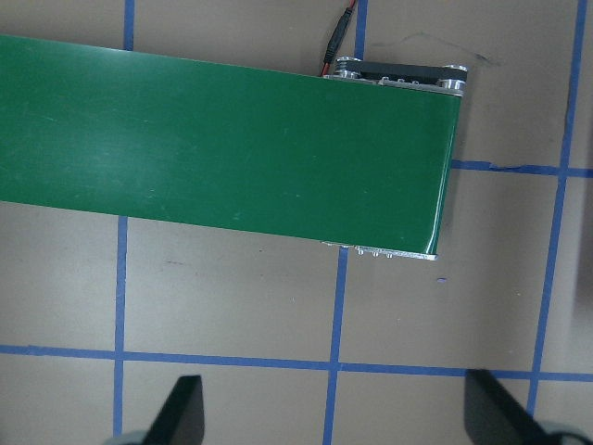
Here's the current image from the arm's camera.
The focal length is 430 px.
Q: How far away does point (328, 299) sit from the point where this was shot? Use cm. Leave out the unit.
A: 48.5
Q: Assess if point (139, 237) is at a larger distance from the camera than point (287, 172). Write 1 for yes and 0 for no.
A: 1
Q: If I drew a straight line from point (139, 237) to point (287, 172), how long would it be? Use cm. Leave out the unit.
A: 18.9
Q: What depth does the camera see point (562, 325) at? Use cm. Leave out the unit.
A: 49.8
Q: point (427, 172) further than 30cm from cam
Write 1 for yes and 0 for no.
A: 1
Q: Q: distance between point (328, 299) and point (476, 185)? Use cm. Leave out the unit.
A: 20.9
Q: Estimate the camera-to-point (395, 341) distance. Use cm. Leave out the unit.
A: 49.3
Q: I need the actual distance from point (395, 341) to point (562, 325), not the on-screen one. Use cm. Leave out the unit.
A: 19.8
